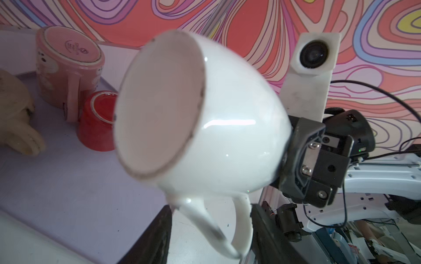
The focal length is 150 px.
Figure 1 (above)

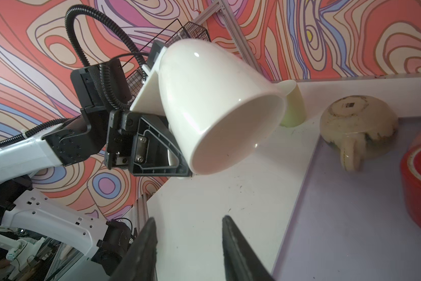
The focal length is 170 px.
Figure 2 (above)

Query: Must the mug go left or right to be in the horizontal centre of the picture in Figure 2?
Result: Left.
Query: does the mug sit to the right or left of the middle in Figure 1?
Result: Left.
